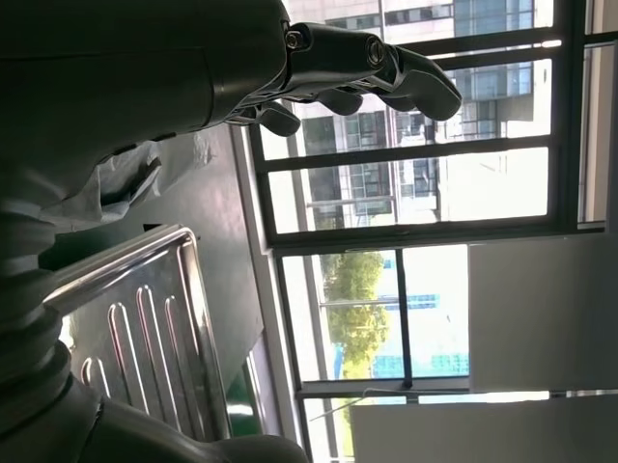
distance camera the point at (598, 436)
Answer in m.
=> 2.77 m
am i right that the point at (328, 339) is further from camera than the point at (547, 213)
=> yes
Does the point at (603, 265) fall at a range of less than 1 m from the camera?
=> no
Seen from the camera, which is farther off, the point at (583, 227) or the point at (391, 354)?
=> the point at (391, 354)
I need to know if the point at (552, 187) is closer than 1.7 m to the camera.
=> no
